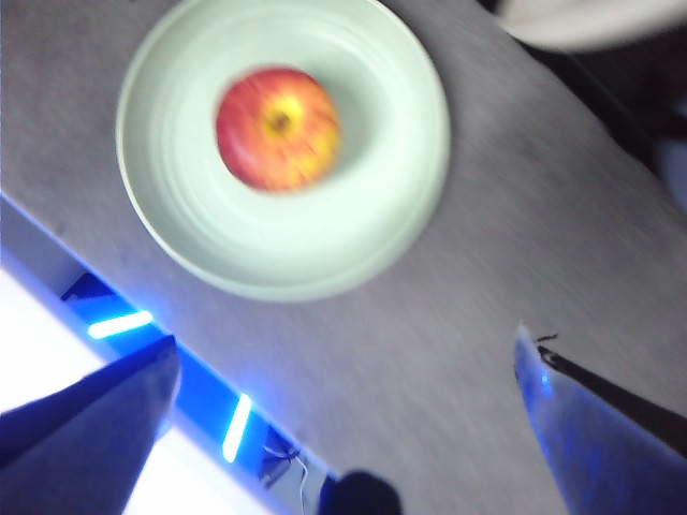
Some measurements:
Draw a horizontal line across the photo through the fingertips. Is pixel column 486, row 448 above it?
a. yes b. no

b

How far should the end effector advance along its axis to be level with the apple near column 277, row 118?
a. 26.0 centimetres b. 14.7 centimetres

b

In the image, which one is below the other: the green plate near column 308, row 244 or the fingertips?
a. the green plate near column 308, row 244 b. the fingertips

b

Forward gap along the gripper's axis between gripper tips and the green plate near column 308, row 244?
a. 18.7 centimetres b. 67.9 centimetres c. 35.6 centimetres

a

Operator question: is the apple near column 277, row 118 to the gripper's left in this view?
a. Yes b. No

a

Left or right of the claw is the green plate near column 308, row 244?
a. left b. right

a

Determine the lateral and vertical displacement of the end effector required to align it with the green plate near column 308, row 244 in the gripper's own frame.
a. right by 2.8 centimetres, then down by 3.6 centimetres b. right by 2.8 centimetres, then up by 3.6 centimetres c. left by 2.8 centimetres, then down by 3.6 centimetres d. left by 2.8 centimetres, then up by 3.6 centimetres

c

